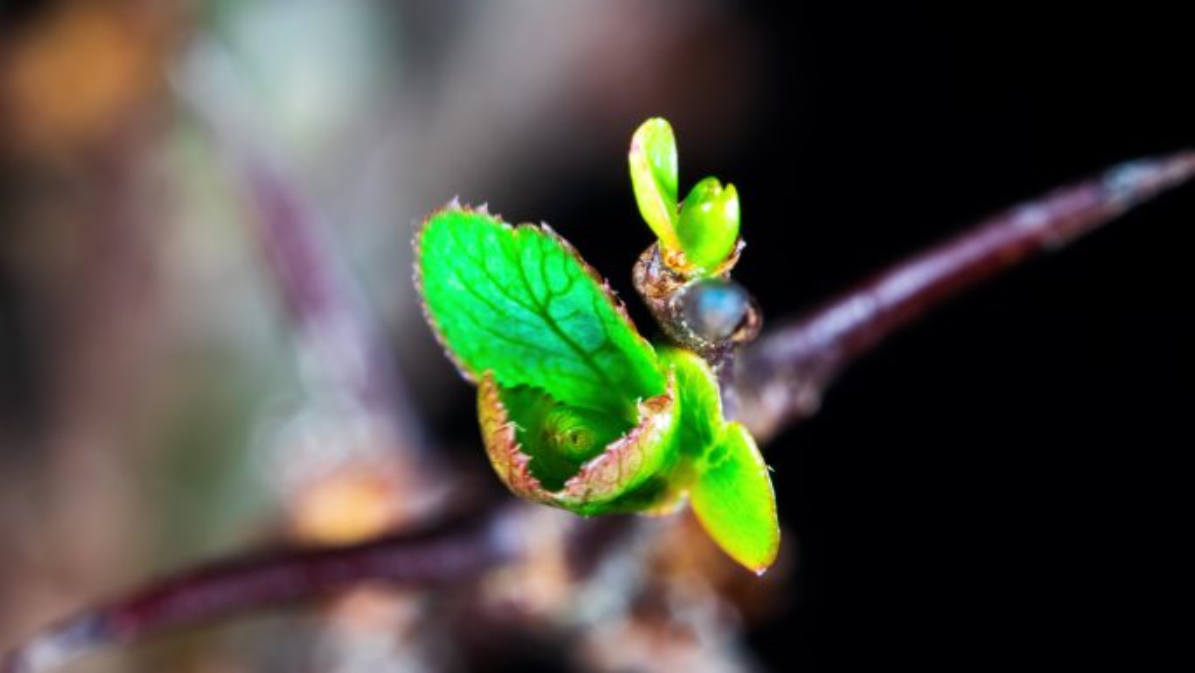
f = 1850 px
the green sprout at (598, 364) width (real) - 1.4 cm
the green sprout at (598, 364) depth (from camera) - 8.1 cm
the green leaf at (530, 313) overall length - 1.3 cm
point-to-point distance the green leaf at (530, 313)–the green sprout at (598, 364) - 0.4 cm
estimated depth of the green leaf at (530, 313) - 8.1 cm
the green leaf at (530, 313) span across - 0.7 cm
